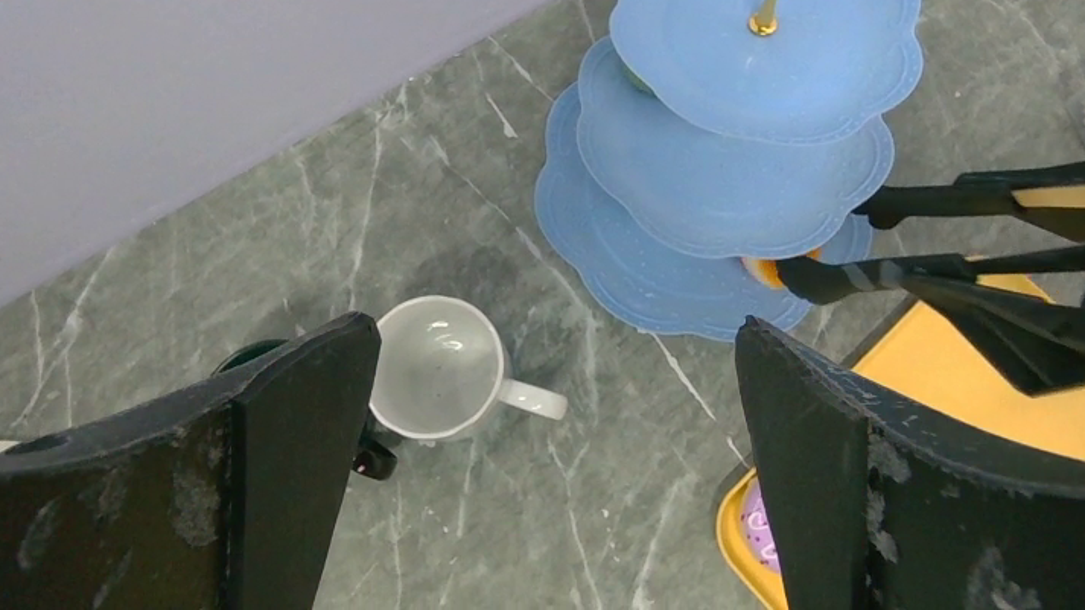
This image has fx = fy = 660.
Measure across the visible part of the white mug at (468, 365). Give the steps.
Actual size ≈ 8.0 cm
Edge pixels: (468, 305), (468, 435)
Size in pixels = 435 - 305 = 130 px
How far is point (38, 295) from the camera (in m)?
0.510
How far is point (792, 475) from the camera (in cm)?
10.9
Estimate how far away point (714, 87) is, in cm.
32.7
